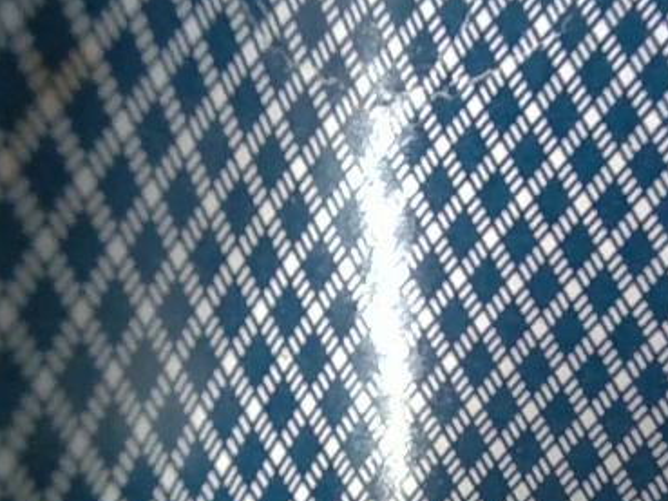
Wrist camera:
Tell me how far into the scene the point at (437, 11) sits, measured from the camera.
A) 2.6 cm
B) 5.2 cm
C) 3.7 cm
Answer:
B
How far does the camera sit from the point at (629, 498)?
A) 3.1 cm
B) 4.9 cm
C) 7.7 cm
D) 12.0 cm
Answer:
B
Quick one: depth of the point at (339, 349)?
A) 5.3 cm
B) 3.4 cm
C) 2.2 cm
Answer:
A
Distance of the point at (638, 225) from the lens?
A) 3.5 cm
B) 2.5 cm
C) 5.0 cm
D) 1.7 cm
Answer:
C
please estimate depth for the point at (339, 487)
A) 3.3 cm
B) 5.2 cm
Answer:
B
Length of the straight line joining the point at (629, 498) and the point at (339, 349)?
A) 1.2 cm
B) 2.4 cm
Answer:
B
